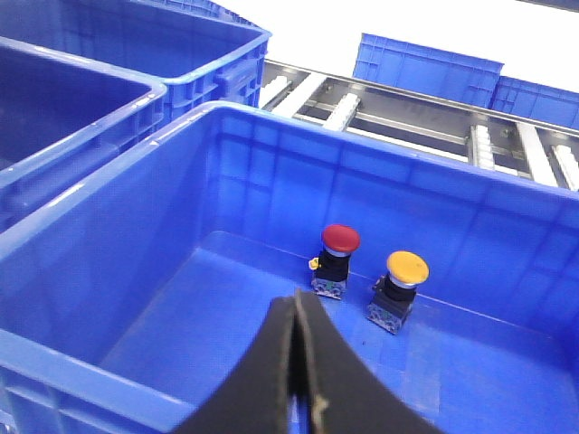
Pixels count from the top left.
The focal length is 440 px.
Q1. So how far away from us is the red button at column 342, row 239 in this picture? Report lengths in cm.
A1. Roughly 42.3 cm from the viewpoint.

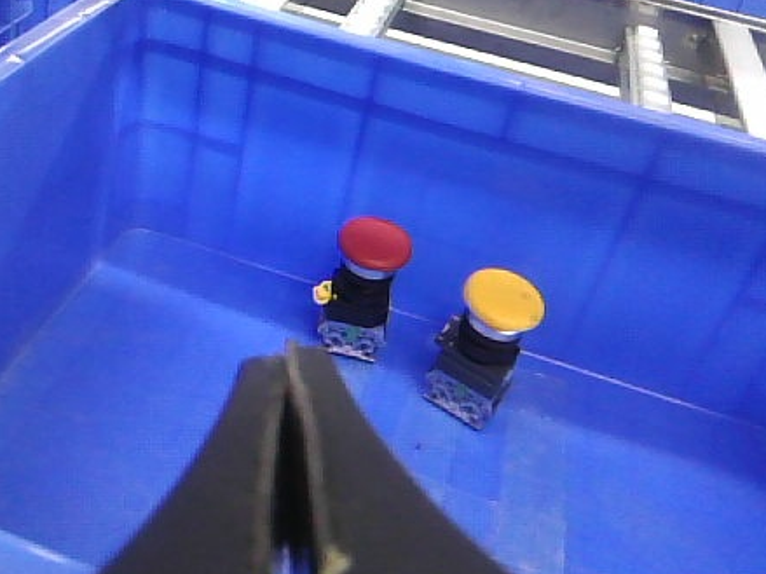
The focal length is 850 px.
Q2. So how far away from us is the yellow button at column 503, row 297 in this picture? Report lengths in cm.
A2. Roughly 40.0 cm from the viewpoint.

